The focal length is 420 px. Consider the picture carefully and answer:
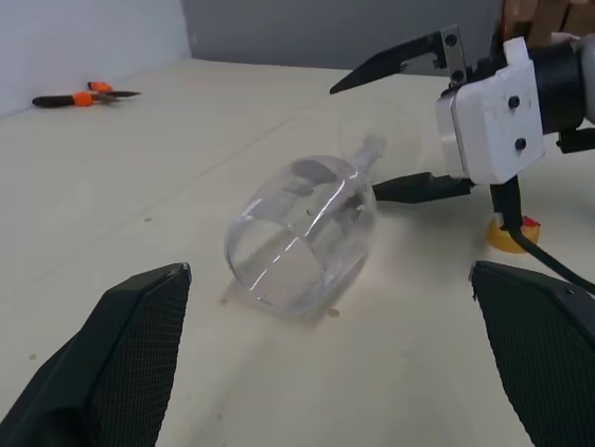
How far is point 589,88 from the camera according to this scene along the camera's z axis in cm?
20.8

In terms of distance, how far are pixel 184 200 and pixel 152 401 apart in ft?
0.924

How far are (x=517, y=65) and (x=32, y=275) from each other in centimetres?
30.3

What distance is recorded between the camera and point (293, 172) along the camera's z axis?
238 millimetres

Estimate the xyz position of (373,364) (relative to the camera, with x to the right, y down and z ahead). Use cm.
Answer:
(3.6, 6.7, 19.7)

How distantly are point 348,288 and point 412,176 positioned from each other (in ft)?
0.313

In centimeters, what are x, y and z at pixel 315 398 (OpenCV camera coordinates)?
(0.8, 7.8, 18.2)

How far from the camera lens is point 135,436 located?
2.68 inches

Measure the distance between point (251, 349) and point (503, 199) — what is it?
157mm

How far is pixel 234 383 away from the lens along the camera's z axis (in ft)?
0.625

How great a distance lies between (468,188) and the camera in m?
0.262

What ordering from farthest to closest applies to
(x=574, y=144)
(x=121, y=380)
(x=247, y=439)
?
(x=574, y=144) → (x=247, y=439) → (x=121, y=380)

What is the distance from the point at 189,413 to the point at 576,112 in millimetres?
240

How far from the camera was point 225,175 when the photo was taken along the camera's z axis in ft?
1.247

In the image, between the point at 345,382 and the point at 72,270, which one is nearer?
the point at 345,382

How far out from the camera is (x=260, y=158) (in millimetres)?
409

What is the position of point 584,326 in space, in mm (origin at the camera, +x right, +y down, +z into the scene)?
(46, 17, 66)

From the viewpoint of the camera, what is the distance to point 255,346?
21.0 centimetres

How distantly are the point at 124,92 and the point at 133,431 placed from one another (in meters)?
0.618

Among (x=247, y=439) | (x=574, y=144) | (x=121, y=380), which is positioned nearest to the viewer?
(x=121, y=380)

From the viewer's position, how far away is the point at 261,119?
50.3 cm

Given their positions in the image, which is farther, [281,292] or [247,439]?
[281,292]

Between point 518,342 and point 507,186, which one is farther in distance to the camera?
point 507,186
